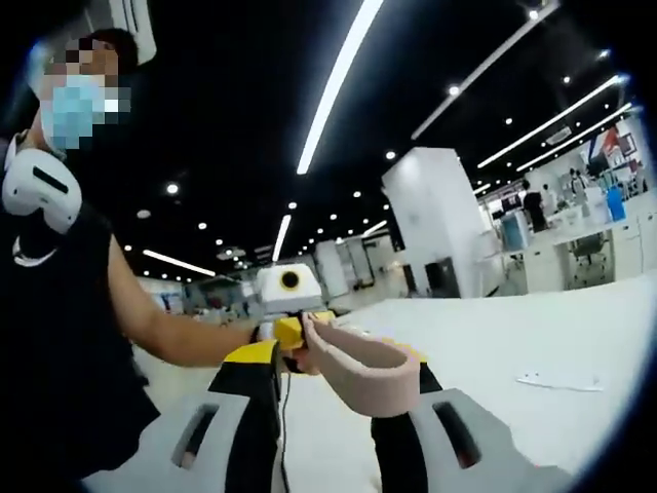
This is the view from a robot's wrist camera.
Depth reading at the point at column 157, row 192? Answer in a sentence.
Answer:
The camera is 2.50 meters from the point at column 157, row 192.
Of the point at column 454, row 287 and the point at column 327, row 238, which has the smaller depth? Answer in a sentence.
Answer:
The point at column 454, row 287 is closest.
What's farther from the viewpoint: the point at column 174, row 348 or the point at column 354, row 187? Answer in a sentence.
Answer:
That's the point at column 354, row 187.
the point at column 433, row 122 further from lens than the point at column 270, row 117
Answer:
Yes.
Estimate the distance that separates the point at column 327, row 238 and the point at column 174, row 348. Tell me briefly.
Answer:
Around 5.53 meters.
